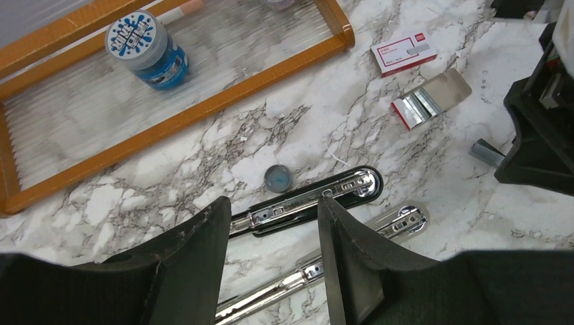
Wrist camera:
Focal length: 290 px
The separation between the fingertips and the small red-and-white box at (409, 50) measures 29 cm.
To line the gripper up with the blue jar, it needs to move 15 cm to the left.
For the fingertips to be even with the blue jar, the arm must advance 22 cm.
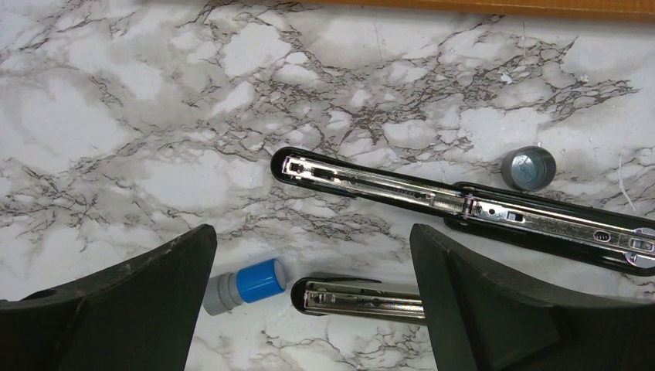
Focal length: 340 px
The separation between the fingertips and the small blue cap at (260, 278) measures 12 cm.
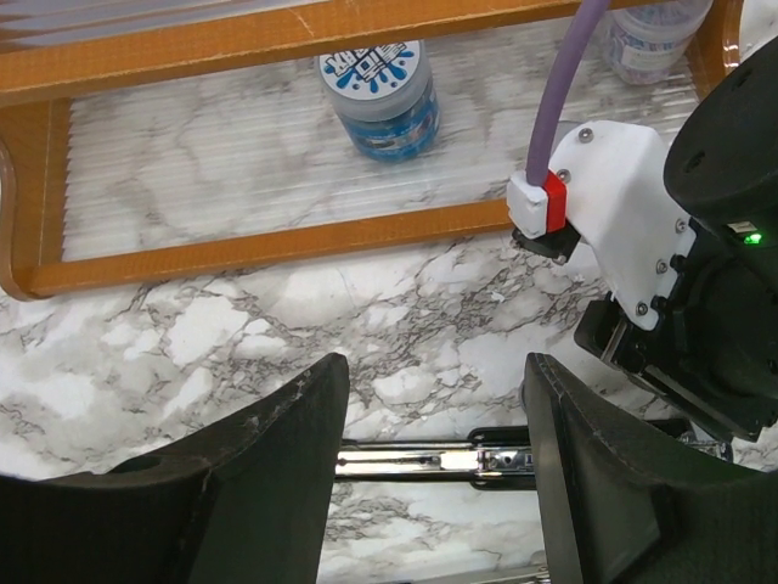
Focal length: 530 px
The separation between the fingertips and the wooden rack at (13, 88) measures 23 cm.
